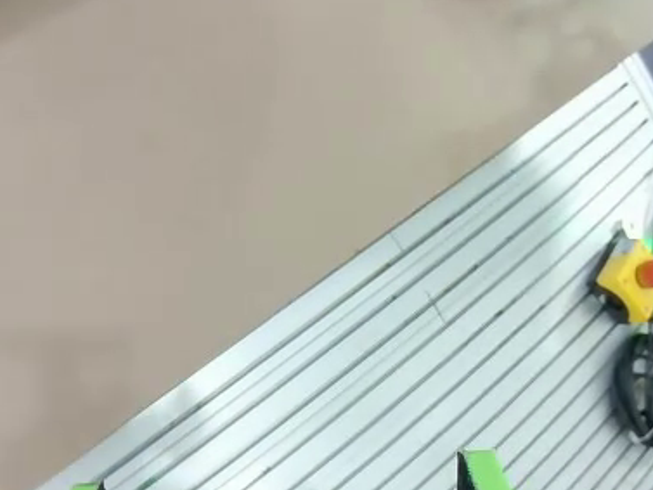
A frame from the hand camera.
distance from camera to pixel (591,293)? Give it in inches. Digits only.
29.5
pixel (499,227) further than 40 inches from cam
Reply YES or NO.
NO
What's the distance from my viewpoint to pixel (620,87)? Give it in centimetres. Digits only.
82.5
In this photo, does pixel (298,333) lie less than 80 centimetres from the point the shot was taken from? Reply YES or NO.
YES
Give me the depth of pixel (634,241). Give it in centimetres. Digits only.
72.2
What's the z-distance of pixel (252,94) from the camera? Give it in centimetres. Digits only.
46.9
